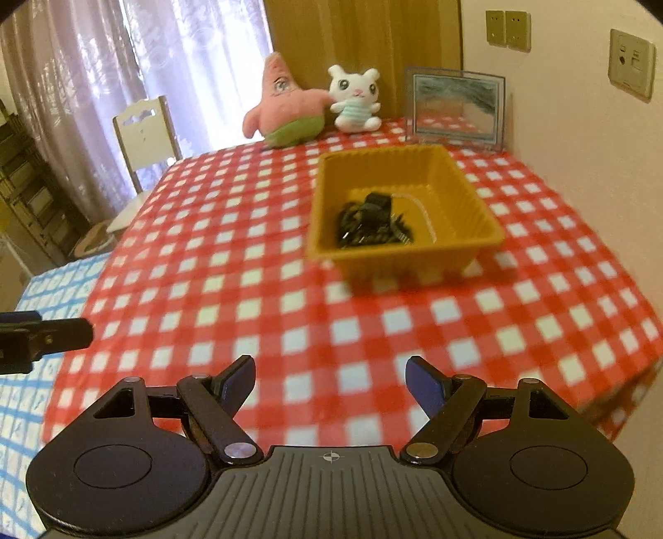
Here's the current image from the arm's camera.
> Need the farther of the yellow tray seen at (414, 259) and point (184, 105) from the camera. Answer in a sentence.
Of the yellow tray seen at (414, 259) and point (184, 105), the one farther from the camera is point (184, 105).
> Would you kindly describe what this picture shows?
A black robotic gripper faces a table with a red and white checkered cloth, holding a yellow tray with a black item inside, two plush toys and a clear-edged frame, with a curtained window and a chair behind.
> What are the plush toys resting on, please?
A table with a checkered tablecloth
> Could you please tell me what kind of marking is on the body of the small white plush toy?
Horizontal stripes
